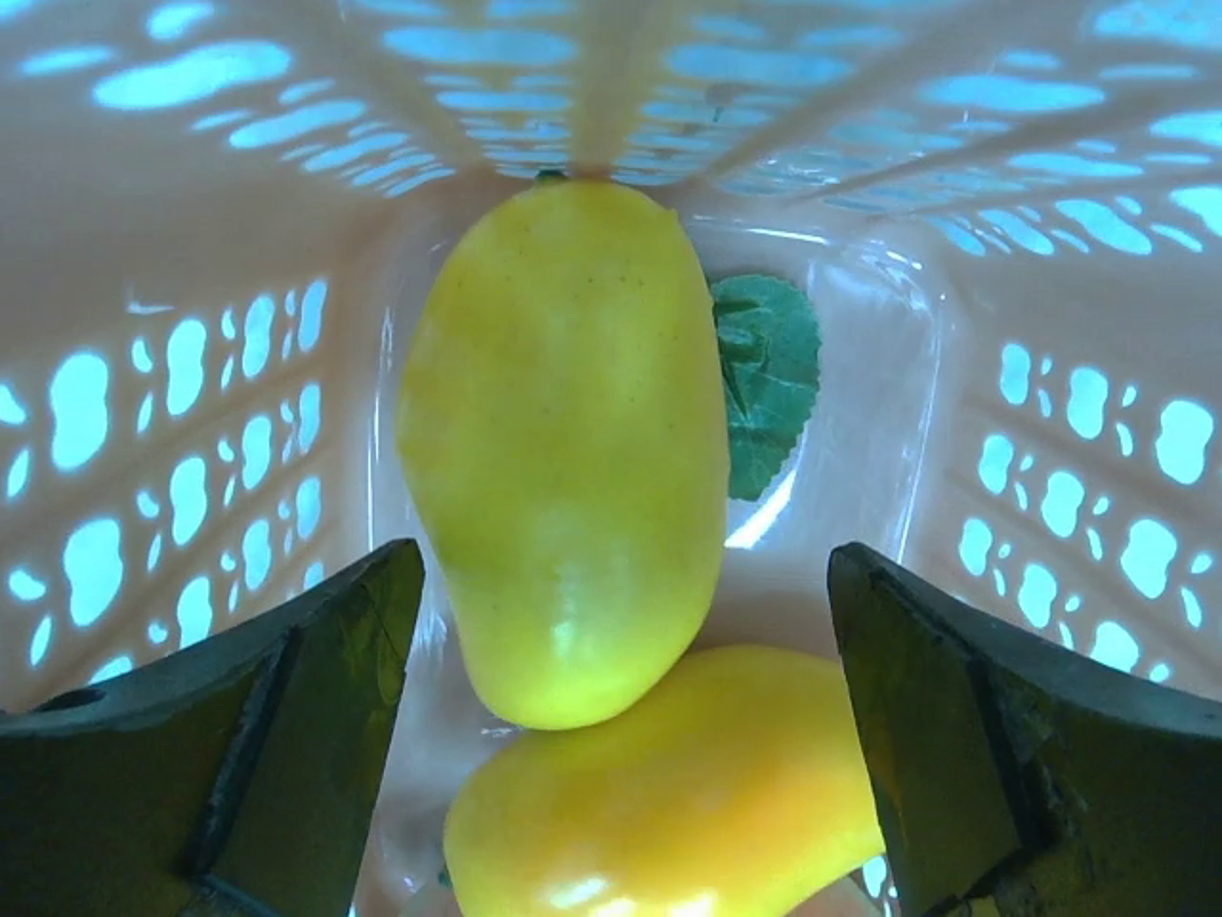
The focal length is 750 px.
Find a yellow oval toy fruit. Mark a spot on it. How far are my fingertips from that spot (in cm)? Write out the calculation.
Where the fingertips would meet: pixel (625, 555), depth ≈ 14.9 cm
Yellow oval toy fruit: pixel (562, 419), depth ≈ 13.2 cm
Forward = object depth - fingertip depth = 13.2 - 14.9 = -1.7 cm
Right of the fingertips ≈ -1.1 cm
Down from the fingertips ≈ -2.6 cm
Straight-line distance = √(forward² + right² + down²) = √((-1.7)² + (-1.1)² + (-2.6)²) = 3.3 cm
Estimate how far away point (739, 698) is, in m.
0.17
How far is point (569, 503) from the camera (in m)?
0.14
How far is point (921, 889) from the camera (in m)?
0.10
